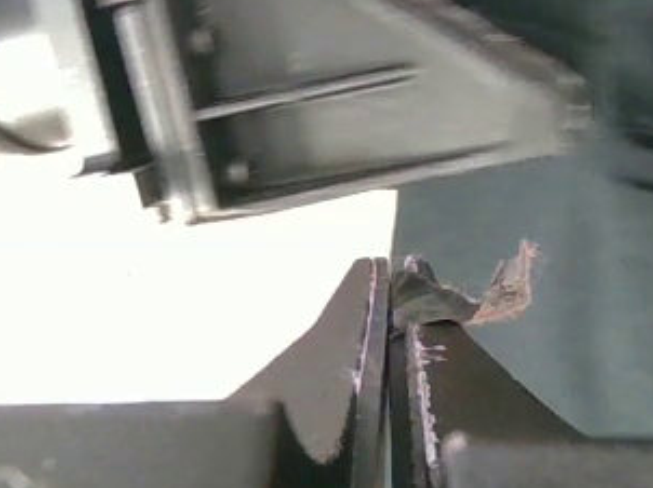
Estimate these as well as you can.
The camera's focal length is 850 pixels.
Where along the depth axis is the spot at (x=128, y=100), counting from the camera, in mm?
The depth is 185 millimeters.

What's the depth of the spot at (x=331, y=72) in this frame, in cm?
18.2 centimeters.

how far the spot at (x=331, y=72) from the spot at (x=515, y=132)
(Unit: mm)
I'd say 42 millimeters.

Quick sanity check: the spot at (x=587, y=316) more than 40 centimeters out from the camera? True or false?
False.

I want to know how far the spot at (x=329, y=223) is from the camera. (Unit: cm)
The spot at (x=329, y=223) sits about 37.1 centimeters away.

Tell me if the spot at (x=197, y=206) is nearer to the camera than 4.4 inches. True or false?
False.

